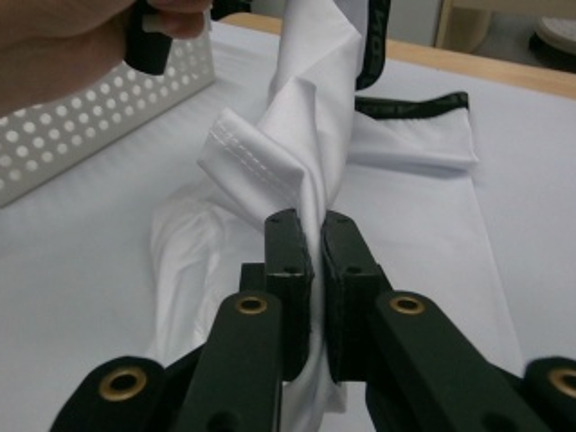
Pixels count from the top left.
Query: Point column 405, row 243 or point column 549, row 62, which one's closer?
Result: point column 405, row 243
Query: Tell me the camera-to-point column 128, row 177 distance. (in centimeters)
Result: 34.5 cm
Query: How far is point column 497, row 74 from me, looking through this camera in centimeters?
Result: 45.6 cm
